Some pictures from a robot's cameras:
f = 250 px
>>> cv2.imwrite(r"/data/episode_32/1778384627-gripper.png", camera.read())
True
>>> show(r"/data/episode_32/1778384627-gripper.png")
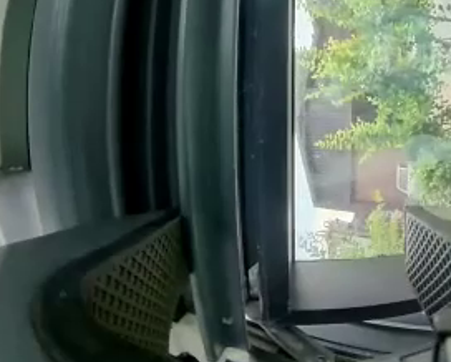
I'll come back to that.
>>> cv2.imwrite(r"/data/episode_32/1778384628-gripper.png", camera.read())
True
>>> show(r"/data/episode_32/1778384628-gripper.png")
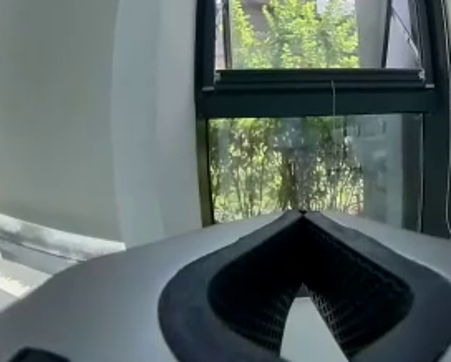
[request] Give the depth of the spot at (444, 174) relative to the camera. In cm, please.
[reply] 60.8 cm.
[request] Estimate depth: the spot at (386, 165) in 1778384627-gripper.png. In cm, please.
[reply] 16.7 cm.
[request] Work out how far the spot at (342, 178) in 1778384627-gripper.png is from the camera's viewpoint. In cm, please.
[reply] 18.2 cm.
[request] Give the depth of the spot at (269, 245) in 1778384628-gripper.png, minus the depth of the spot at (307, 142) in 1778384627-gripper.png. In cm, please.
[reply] -8.6 cm.
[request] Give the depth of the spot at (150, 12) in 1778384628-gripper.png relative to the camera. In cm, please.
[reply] 39.0 cm.
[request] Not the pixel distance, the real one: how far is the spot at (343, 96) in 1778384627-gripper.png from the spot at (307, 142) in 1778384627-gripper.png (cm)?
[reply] 4.5 cm.
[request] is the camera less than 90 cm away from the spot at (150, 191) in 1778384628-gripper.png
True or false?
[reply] True.
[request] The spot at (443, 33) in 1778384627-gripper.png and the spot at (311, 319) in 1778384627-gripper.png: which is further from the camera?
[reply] The spot at (311, 319) in 1778384627-gripper.png.
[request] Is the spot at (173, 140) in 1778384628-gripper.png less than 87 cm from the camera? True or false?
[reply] True.
